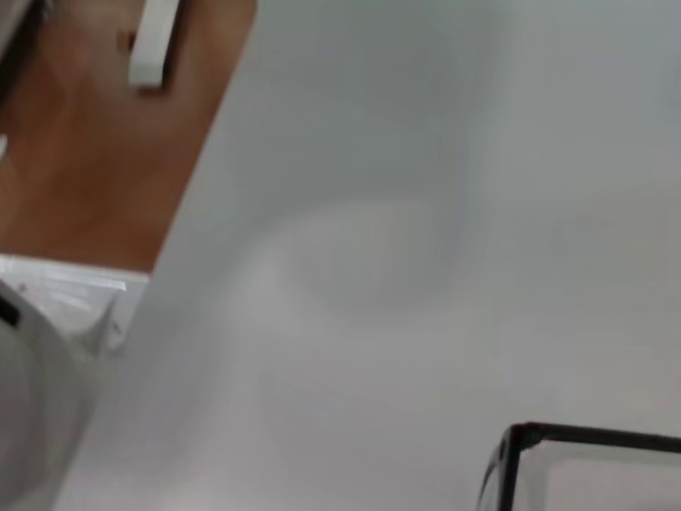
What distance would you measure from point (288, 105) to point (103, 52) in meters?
1.096

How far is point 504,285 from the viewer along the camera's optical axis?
27.8 cm

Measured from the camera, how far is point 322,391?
269 mm

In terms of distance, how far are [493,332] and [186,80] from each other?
43.66 inches

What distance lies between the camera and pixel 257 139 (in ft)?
1.051

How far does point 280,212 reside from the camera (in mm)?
303

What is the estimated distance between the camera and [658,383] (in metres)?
0.254

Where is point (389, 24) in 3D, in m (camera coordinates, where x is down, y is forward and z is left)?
(-0.108, 0.344, -0.023)

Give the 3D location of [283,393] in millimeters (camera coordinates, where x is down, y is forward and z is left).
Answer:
(51, 270, 21)

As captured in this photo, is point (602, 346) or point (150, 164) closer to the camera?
point (602, 346)

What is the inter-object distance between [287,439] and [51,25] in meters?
1.287

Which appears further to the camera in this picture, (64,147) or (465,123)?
(64,147)

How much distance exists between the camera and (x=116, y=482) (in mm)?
263

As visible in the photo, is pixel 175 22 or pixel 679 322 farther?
pixel 175 22

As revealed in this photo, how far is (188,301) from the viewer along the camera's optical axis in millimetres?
288

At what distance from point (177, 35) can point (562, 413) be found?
121.4 centimetres

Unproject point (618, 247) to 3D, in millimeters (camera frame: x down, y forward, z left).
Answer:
(-3, 277, -106)

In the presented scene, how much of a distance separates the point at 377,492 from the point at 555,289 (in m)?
0.100

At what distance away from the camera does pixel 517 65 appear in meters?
0.308

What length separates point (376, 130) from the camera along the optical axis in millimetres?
318
